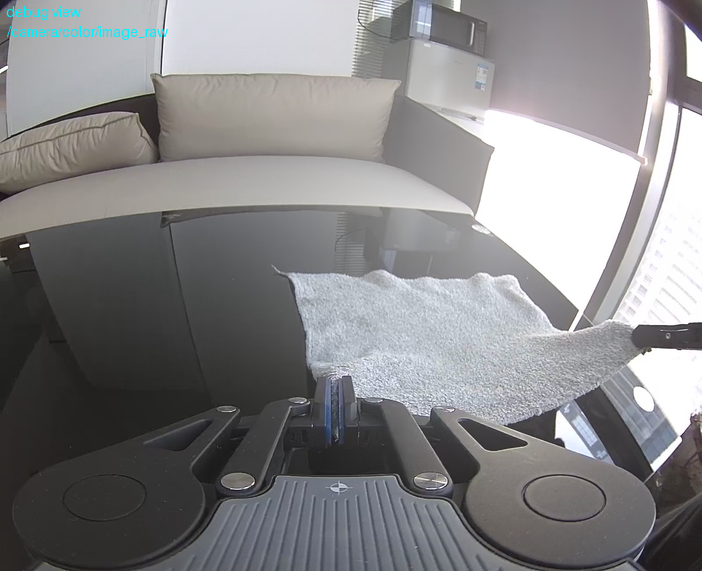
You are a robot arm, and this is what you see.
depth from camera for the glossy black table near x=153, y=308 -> 31.9 centimetres from the camera.
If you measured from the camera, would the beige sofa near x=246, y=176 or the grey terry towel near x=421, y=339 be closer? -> It looks like the grey terry towel is nearer.
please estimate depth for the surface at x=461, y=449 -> I'd say 7.4 centimetres.
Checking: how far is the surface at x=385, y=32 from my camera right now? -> About 135.7 centimetres from the camera.
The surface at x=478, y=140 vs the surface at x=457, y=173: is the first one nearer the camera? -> Yep.
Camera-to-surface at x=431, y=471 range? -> Somewhere near 6.4 centimetres.
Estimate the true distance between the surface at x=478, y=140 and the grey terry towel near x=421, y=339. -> I get 78.3 centimetres.
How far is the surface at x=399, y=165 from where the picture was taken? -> Looks like 128.8 centimetres.
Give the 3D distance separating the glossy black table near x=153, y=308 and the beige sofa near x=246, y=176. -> 63.2 centimetres
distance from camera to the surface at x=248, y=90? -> It's roughly 98.4 centimetres from the lens.
